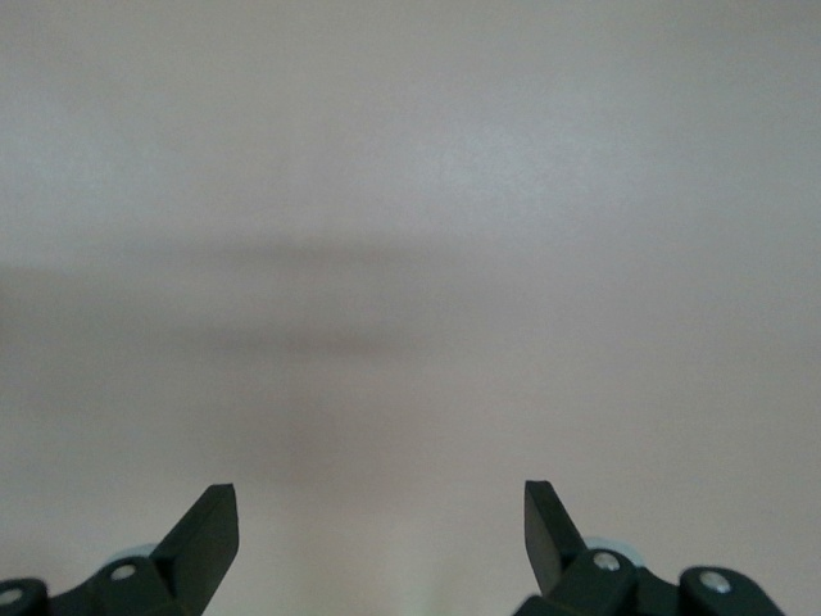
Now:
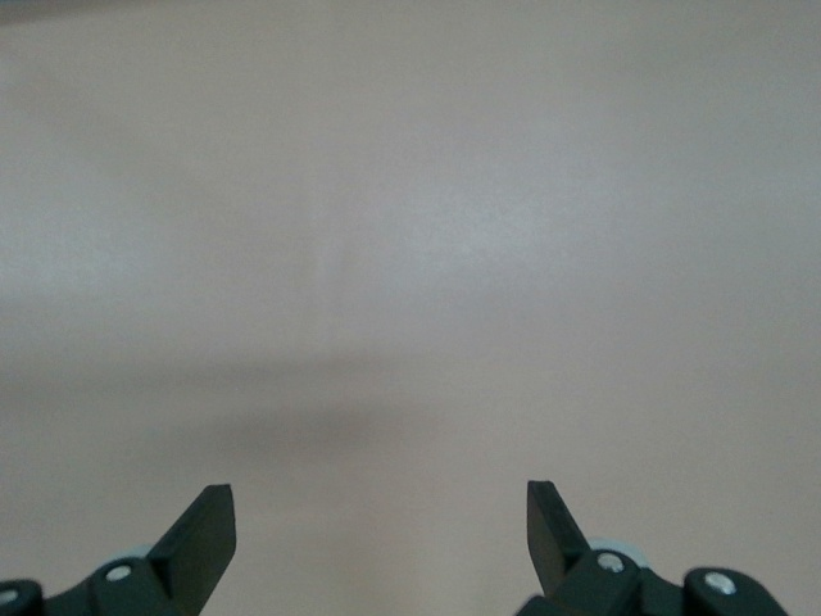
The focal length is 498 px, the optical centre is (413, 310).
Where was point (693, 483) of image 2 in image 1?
[672, 505]
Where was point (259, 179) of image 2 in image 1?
[236, 132]
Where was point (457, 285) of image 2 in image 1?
[447, 275]
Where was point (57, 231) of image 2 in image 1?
[8, 169]
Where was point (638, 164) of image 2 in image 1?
[672, 158]
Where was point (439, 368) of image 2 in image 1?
[418, 362]
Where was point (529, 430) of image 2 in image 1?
[507, 435]
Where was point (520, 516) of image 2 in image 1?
[487, 517]
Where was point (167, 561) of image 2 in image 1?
on the gripper
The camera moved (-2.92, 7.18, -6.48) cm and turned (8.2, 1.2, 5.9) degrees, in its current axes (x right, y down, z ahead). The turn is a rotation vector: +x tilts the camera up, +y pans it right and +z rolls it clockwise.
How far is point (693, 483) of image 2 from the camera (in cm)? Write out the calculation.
In image 1: (672, 505)
Lens distortion: small
Corrected for the turn = (672, 505) rotated by (-8.2, -1.2, -5.9) degrees = (699, 560)
Disparity in y = 560 − 483 = 77 px
Pixels from centre = 560 − 310 = 250 px
Depth = (focal length × move down − pixels from centre × move ahead) ÷ disparity = (498 × 7.18 − 250 × (-6.48)) ÷ 77 = (3575.64 − (-1620)) ÷ 77 = 5195.64 ÷ 77 = 67.5 cm
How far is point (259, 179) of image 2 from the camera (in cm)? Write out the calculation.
In image 1: (236, 132)
Lens distortion: small
Corrected for the turn = (236, 132) rotated by (-8.2, -1.2, -5.9) degrees = (218, 227)
Disparity in y = 227 − 179 = 48 px
Pixels from centre = 227 − 310 = -83 px
Depth = (focal length × move down − pixels from centre × move ahead) ÷ disparity = (498 × 7.18 − (-83) × (-6.48)) ÷ 48 = (3575.64 − 537.84) ÷ 48 = 3037.8 ÷ 48 = 63.3 cm
